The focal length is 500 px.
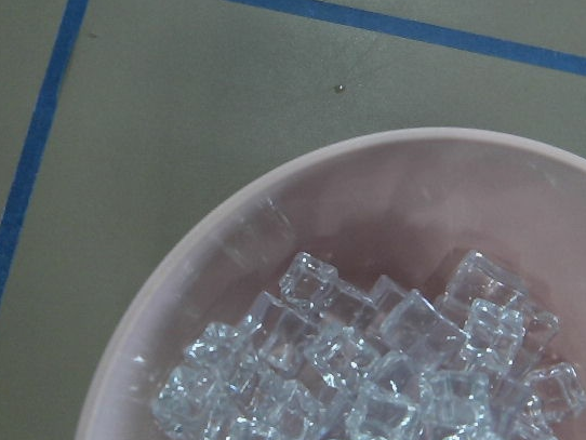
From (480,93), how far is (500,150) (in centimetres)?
11.9

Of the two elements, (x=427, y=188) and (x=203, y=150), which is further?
(x=203, y=150)

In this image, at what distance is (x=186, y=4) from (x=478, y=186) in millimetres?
173

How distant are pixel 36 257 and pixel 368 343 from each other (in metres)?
0.154

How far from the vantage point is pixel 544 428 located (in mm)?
192

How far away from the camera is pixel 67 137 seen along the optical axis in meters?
0.240

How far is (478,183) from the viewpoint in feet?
0.540

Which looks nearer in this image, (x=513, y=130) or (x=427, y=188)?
(x=427, y=188)

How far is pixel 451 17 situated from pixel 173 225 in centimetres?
17.7

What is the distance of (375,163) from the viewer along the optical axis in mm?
154

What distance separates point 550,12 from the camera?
26.1cm

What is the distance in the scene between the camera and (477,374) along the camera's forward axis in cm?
18.9

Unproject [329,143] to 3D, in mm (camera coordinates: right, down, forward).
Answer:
(18, -38, 245)

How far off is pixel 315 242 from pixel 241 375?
0.192 feet

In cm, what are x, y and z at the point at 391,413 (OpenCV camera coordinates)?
(3.6, 7.1, 18.1)

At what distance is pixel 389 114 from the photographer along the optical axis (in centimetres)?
24.9

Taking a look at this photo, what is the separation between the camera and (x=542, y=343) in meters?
0.197

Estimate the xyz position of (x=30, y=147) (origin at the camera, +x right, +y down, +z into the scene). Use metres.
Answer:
(-0.123, -0.034, 0.238)

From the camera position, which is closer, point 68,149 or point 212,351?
point 212,351

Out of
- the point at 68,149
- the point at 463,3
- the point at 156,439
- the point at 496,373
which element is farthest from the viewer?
the point at 463,3

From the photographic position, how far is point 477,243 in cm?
20.1

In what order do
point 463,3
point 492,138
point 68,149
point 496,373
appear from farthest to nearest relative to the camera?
1. point 463,3
2. point 68,149
3. point 496,373
4. point 492,138

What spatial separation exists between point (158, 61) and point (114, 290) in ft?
0.369
